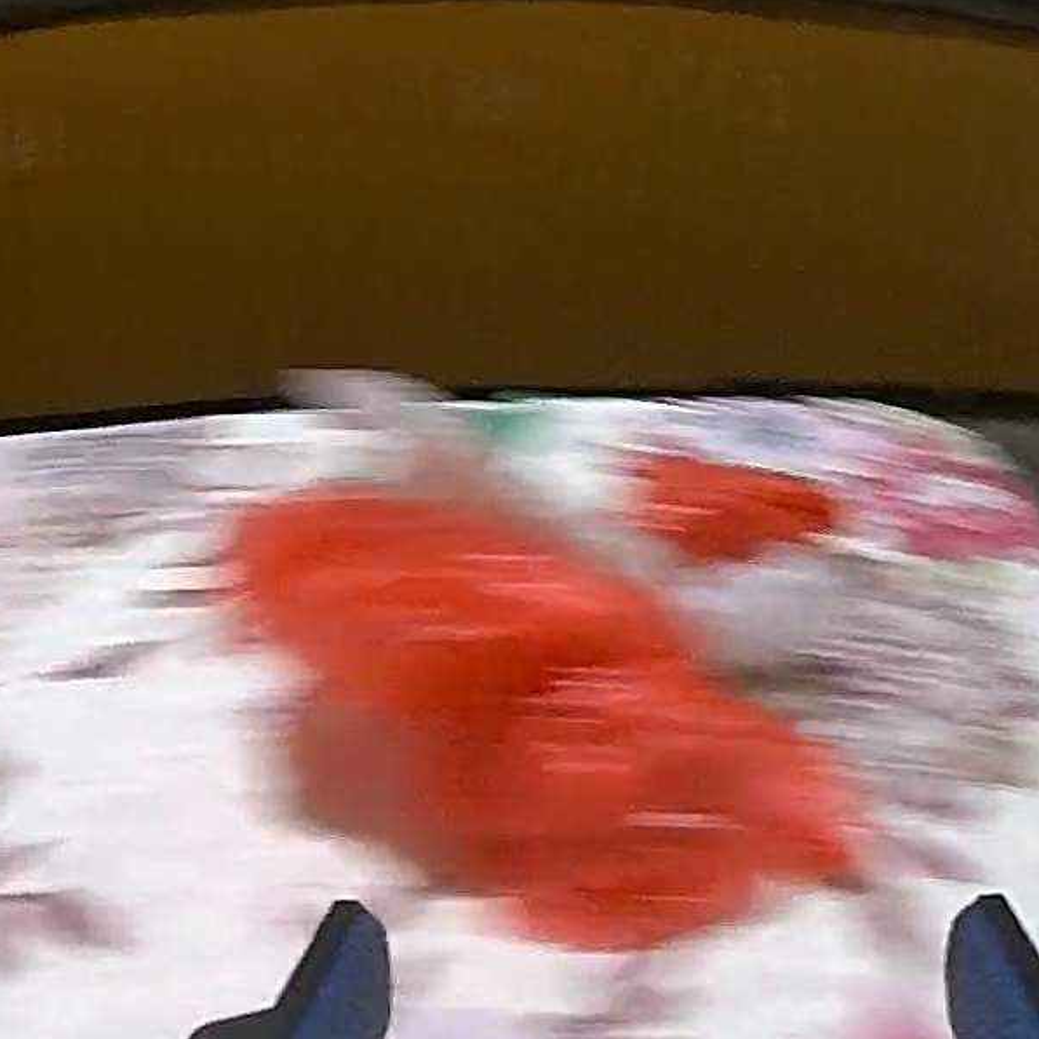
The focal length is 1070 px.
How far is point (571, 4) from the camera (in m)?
1.340
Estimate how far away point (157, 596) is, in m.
0.355
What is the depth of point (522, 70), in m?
1.386
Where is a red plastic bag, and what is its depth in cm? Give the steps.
Pixel: (509, 710)
Edges: (241, 575), (815, 879)
Size in the image = √((815 - 241)² + (879 - 575)²) = 650 px
Real size ≈ 16.2 cm
Depth = focal length · real size / size in the image = 1070 · 16.2 / 650 = 26.7 cm
